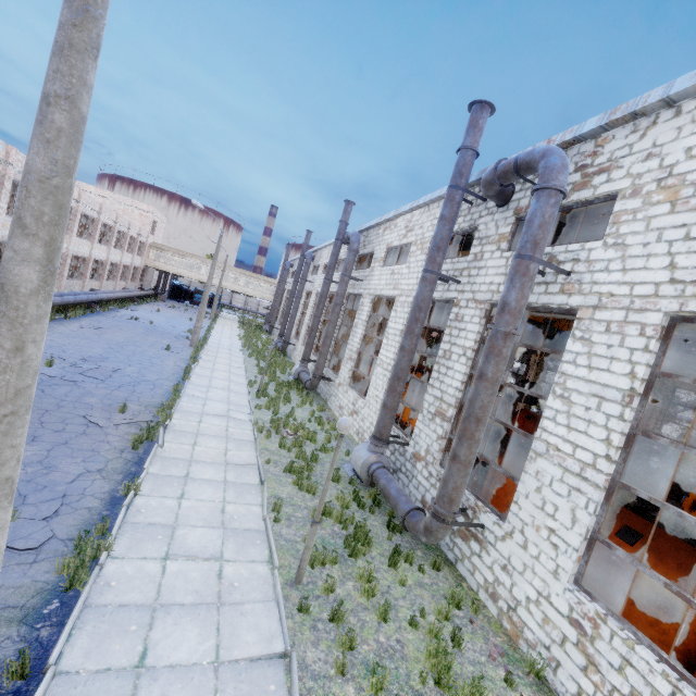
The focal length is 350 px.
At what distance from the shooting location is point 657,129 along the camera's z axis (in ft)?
22.6

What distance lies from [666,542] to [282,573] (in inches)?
335

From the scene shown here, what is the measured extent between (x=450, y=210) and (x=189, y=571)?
11636 mm

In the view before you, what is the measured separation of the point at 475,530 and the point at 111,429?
1088cm

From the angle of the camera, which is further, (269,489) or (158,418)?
(158,418)

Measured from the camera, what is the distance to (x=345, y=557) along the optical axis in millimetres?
8070

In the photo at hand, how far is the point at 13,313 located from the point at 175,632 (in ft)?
17.0

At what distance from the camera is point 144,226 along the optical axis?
156 feet

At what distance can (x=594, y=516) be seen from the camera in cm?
633

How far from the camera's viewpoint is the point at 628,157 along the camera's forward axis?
7.30 m

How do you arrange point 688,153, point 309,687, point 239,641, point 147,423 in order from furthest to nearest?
point 147,423
point 688,153
point 239,641
point 309,687

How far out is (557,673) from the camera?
6.20 m

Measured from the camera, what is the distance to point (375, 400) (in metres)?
15.3

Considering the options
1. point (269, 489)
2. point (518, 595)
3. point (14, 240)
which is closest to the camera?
point (14, 240)

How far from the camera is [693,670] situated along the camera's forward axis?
6523 mm

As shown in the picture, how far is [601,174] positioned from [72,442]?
14.8 metres

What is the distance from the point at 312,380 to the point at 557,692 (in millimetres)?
16394

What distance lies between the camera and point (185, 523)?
765 cm

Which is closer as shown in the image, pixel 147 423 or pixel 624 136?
pixel 624 136

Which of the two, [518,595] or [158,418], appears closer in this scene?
[518,595]

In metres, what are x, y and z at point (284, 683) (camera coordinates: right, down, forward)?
(-0.92, 4.86, 5.04)

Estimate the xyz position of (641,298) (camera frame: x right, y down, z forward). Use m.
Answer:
(5.40, -0.91, 6.41)

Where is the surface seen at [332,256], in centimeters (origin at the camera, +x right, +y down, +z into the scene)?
(-109, -633, 2397)
